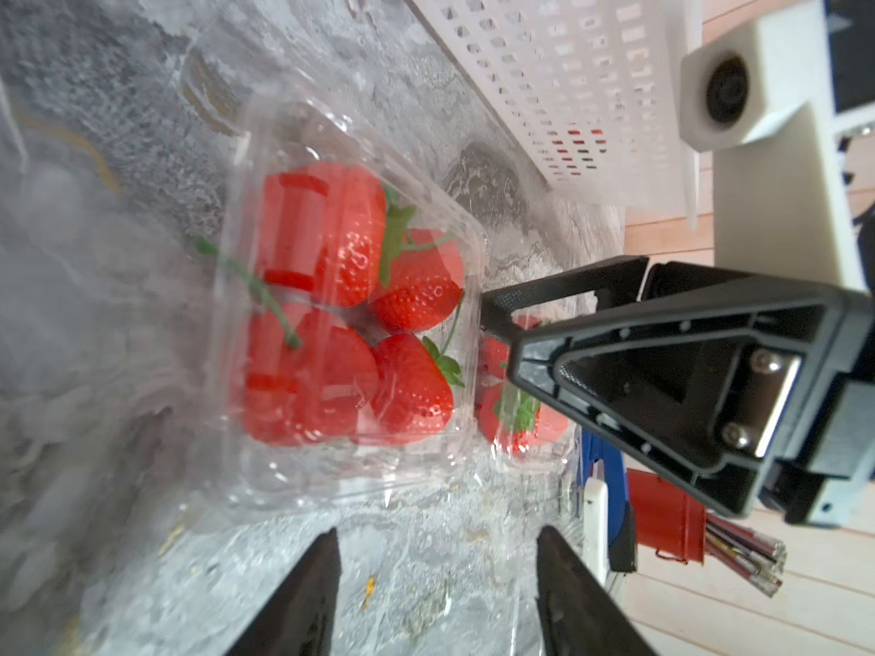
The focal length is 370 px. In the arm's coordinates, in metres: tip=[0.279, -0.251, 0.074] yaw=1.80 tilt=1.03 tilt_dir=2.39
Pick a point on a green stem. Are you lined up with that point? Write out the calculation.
Green stem: at (204, 247)
Where the gripper would land if it went straight down: (302, 492)
Error right in the picture: about -0.033 m
Error up in the picture: about 0.074 m
Picture right, in the arm's axes = (cos(yaw), sin(yaw)) = (cos(1.80), sin(1.80)) = (-0.227, 0.974)
Picture up, in the arm's axes = (-sin(yaw), cos(yaw)) = (-0.974, -0.227)
Move = error right * picture right + error up * picture up = -0.033 * (-0.227, 0.974) + 0.074 * (-0.974, -0.227) = (-0.065, -0.049) m
New position = tip + move = (0.279, -0.251) + (-0.065, -0.049) = (0.214, -0.300) m
Length of the move = sqrt((-0.065)^2 + (-0.049)^2) = 0.081 m
Lined up (within 0.02 m)? 0.081 >= 0.02, so no
